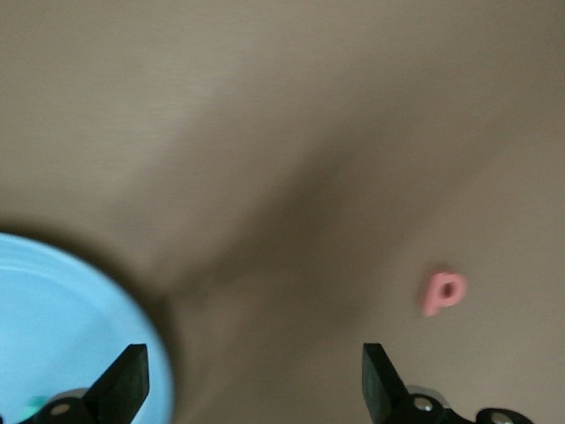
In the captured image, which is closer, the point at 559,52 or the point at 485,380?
the point at 559,52

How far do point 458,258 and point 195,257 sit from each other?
17.6 centimetres

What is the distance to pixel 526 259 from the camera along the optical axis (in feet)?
0.846

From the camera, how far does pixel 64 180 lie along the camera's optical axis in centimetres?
20.0

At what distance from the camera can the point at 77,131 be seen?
196mm

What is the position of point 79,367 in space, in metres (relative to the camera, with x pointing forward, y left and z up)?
(0.218, 0.124, -0.095)

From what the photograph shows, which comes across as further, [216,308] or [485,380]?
[485,380]

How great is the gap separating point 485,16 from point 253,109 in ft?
0.498

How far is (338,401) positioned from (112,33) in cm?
27.2

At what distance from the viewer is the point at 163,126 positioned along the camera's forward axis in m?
0.203

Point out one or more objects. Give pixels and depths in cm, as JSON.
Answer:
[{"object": "blue plate", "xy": [43, 313], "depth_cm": 20.8}]

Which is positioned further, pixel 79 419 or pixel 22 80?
pixel 22 80

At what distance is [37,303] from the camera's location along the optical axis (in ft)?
0.676

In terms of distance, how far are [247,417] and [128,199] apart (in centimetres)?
16.7

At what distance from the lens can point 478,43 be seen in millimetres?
222

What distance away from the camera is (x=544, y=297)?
267 millimetres

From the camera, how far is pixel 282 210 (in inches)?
8.80

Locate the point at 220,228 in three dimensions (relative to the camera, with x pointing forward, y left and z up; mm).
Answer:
(219, 38, -10)
